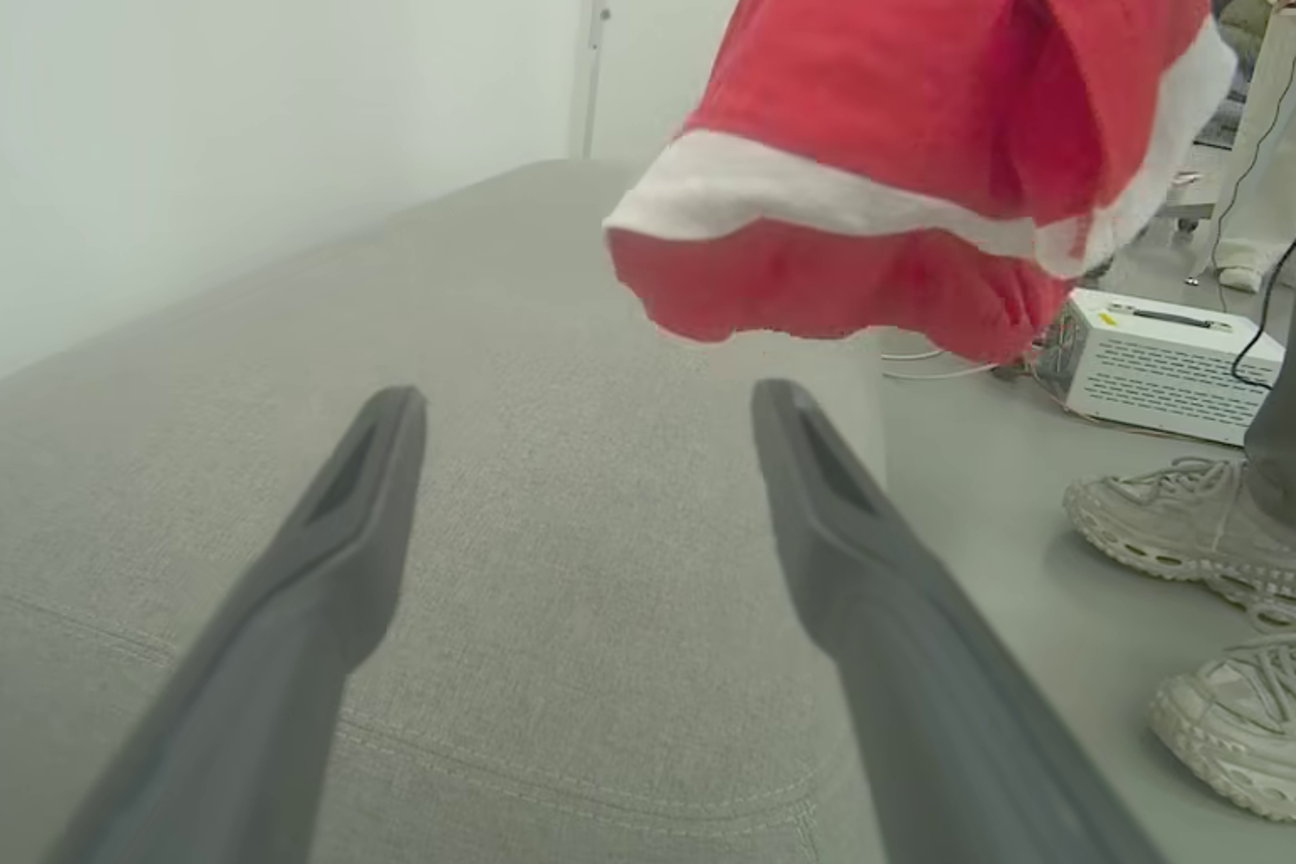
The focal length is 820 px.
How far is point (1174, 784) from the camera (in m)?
0.683
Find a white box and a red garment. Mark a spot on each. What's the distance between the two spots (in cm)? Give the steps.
White box: at (1135, 355), depth ≈ 119.7 cm
Red garment: at (918, 162), depth ≈ 20.3 cm
Gap in the image plane ≈ 70.8 cm
Depth gap = 119.7 − 20.3 = 99.4 cm
Total distance = √(gap in the image plane² + depth gap²) = √(70.8² + 99.4²) = 122.0 cm
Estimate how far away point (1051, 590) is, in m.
0.922
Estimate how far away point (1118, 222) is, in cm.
19.9
